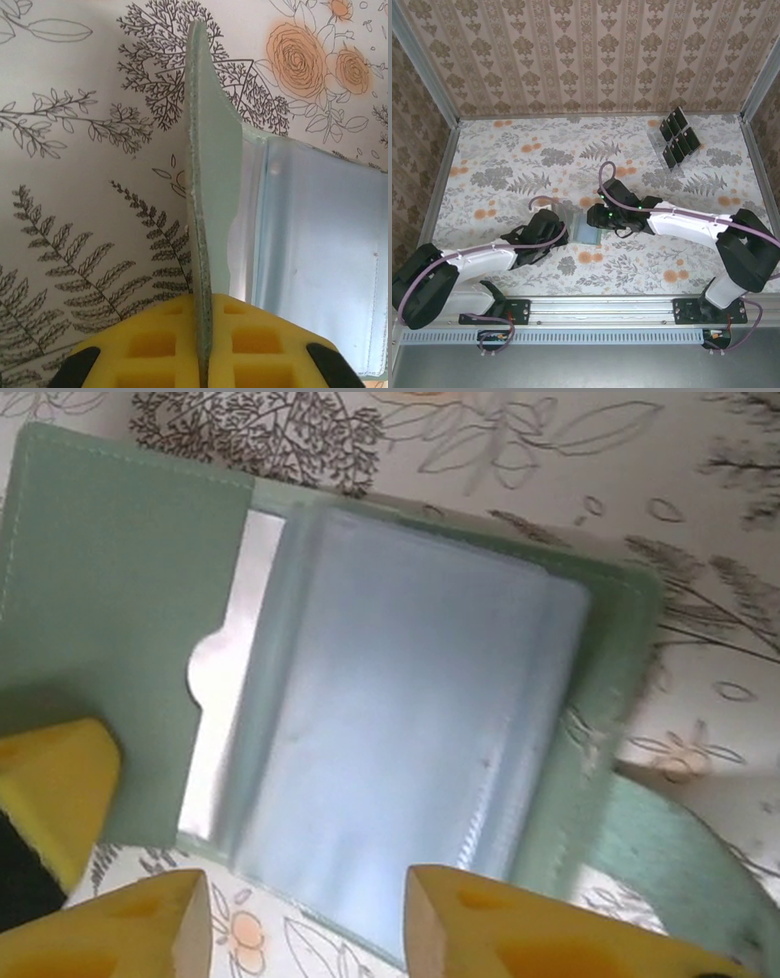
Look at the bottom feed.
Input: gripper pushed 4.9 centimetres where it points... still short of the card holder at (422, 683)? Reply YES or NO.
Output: YES
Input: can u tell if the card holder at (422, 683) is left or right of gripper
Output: right
